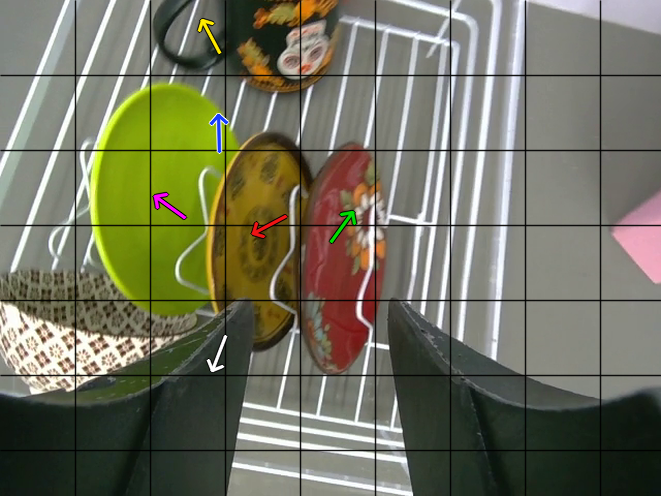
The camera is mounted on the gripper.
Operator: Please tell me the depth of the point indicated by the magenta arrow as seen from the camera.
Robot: Depth: 24.7 cm.
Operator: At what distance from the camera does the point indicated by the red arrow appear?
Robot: 27.1 cm from the camera.
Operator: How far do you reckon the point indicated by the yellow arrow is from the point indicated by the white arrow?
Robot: That's roughly 40.0 cm.
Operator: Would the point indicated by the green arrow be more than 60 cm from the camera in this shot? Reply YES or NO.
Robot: NO.
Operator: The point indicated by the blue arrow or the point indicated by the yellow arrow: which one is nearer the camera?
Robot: The point indicated by the blue arrow is nearer the lens.
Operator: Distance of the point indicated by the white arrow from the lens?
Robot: That's 9.4 cm.
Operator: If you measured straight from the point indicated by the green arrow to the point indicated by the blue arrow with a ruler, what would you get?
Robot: 11.9 cm
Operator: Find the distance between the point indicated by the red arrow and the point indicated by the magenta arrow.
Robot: 6.4 cm or so.
